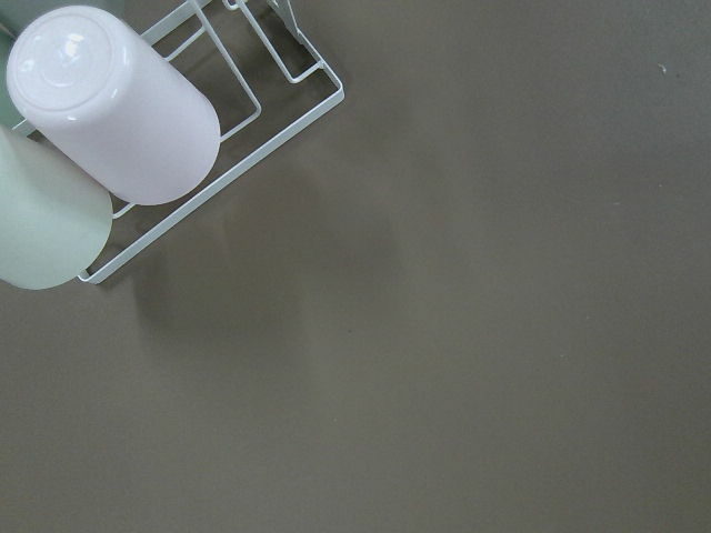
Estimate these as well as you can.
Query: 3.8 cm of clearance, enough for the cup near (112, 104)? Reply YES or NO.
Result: NO.
